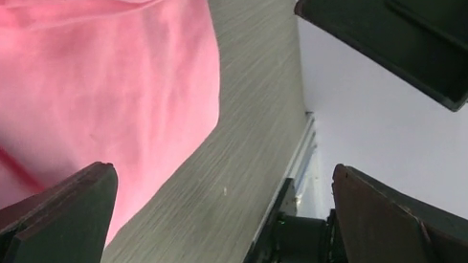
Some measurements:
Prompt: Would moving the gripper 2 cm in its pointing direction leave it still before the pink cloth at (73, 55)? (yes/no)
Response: Yes

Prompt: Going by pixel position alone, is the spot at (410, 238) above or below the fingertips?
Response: Below

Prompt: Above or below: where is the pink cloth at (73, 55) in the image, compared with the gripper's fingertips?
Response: Above

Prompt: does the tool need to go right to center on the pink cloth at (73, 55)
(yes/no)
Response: No

